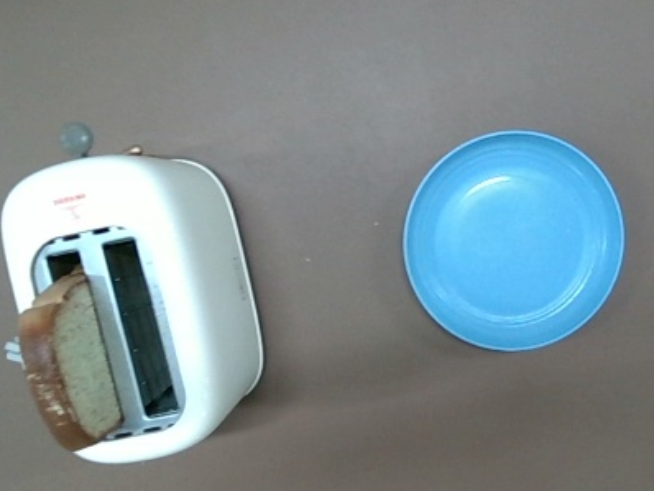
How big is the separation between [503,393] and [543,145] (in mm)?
237

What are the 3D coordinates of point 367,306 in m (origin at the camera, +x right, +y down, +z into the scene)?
(0.039, 0.058, 0.607)

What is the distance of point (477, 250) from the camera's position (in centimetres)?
58.5

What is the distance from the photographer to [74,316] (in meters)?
0.43

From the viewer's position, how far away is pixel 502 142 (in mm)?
566

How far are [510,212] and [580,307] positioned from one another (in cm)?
11.0

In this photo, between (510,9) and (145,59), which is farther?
(145,59)

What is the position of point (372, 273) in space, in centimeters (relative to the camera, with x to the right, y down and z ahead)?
(4.4, 2.7, 60.4)

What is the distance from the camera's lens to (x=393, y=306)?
604 millimetres

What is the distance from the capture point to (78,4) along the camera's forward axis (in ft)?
2.02

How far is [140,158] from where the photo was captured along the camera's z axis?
0.48 meters

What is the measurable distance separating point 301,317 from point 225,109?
0.21 metres

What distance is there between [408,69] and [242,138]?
166 millimetres

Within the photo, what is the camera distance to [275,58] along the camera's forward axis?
1.969 ft

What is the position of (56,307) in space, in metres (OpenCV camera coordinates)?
(-0.168, 0.040, 0.412)

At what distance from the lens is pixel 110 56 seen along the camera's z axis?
617 millimetres

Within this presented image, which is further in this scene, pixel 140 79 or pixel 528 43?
pixel 140 79

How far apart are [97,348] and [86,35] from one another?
0.32 metres

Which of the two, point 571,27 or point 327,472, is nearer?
point 571,27

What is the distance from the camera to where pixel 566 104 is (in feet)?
1.88

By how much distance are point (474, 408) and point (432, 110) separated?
0.29 m
